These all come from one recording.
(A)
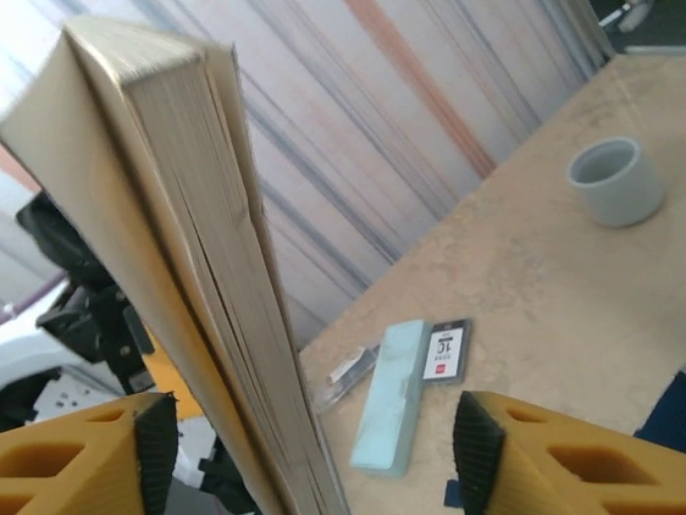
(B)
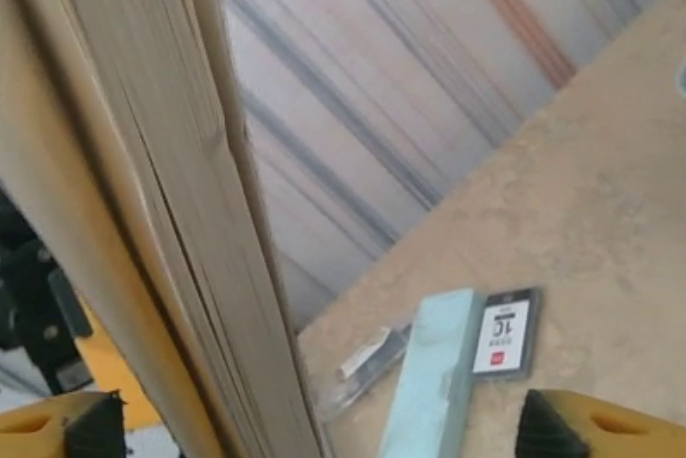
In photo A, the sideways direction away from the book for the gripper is right.
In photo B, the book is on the left.
